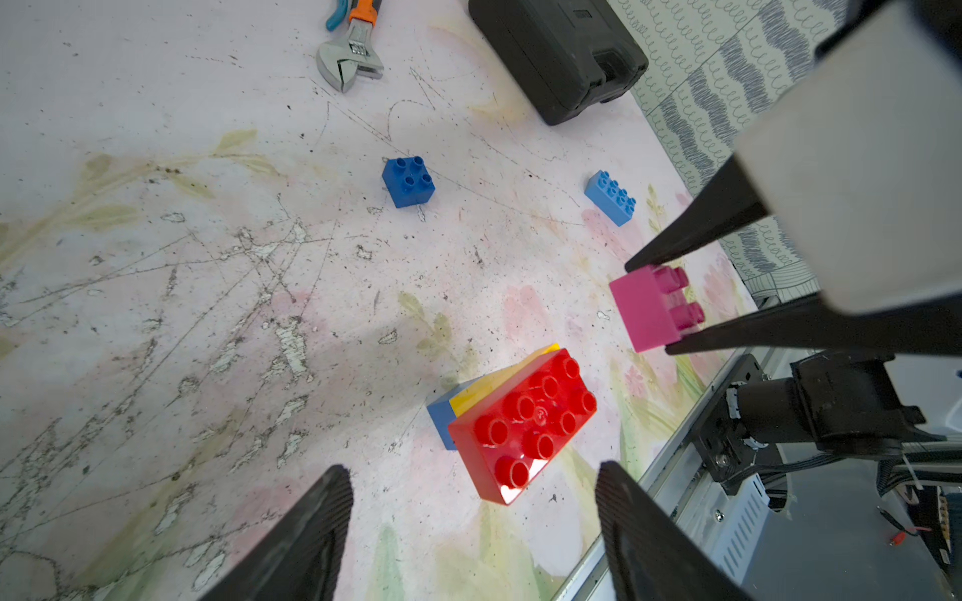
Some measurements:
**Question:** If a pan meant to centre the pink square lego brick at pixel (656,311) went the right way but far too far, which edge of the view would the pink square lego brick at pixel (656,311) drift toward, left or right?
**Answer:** left

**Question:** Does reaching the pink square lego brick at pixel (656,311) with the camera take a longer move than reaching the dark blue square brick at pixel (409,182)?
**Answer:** no

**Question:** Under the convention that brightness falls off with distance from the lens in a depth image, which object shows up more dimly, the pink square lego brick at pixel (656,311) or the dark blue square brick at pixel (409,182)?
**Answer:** the dark blue square brick

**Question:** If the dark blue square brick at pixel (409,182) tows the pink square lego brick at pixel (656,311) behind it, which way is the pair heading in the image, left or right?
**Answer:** left

